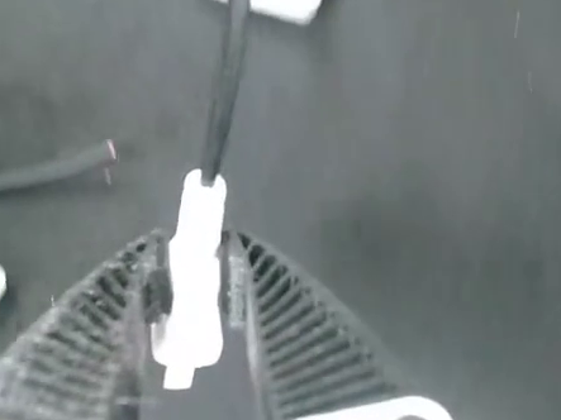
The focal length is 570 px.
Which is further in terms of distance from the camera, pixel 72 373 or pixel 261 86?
pixel 261 86

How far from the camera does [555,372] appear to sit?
0.237 m

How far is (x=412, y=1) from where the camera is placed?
8.92 inches

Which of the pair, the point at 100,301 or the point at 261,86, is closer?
the point at 100,301

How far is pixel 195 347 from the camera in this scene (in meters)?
0.124

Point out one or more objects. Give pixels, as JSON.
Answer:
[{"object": "white two-prong plug", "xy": [196, 211]}]

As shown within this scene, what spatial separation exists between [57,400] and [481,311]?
18.6cm

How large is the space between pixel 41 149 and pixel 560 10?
8.27 inches

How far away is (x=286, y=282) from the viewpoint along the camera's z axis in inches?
4.35

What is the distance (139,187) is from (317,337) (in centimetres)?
13.3

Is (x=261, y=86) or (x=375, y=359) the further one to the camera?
(x=261, y=86)

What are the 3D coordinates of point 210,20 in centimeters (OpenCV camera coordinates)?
(-2.6, -7.2, 21.4)

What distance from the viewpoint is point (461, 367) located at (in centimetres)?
23.1

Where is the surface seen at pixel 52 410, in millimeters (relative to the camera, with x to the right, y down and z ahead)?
(-31, 27, 79)

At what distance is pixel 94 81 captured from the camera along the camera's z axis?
208 millimetres

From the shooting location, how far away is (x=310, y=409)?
8.4 centimetres

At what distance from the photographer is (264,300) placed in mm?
107
